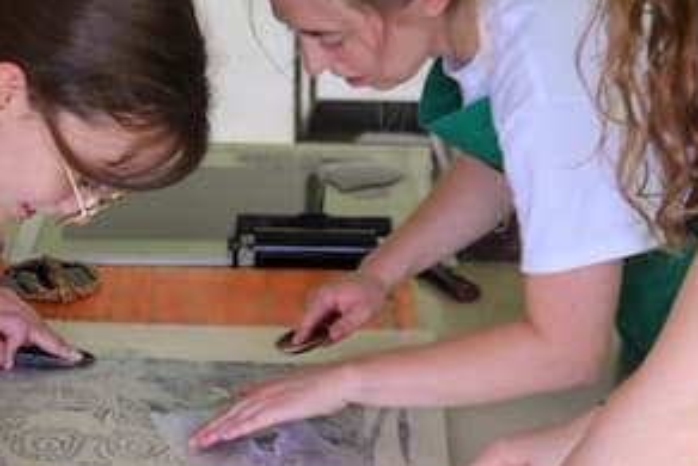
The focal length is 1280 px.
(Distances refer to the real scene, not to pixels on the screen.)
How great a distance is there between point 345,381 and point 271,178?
2.58 ft

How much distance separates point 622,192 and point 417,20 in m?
0.31

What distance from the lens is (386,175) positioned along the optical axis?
2002 millimetres

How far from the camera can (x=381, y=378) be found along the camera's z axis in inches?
50.7

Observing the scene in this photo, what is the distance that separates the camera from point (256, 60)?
3.65 metres

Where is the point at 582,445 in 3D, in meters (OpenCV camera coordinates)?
(0.17, 0.15, 0.93)

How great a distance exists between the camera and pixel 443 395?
1.28 meters

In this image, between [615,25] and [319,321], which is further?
[319,321]

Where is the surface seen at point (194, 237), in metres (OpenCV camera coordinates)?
(-0.22, 0.01, 1.79)

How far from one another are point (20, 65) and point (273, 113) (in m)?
2.58

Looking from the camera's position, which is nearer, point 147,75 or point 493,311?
point 147,75

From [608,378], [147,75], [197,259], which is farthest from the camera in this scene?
[197,259]

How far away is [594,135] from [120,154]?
0.44 metres

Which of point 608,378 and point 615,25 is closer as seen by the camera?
point 615,25

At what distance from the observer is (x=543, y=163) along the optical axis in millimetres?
1196

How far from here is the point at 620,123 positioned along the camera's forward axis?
1060mm

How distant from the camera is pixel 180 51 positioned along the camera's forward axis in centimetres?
112

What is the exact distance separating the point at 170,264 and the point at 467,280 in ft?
1.26

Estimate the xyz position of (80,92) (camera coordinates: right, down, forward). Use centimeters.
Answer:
(-23, -12, 110)

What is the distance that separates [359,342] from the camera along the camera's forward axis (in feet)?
4.77

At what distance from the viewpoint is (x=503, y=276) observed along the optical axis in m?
1.65

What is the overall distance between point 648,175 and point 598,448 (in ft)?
1.10

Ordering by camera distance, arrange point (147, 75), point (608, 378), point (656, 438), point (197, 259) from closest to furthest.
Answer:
1. point (656, 438)
2. point (147, 75)
3. point (608, 378)
4. point (197, 259)
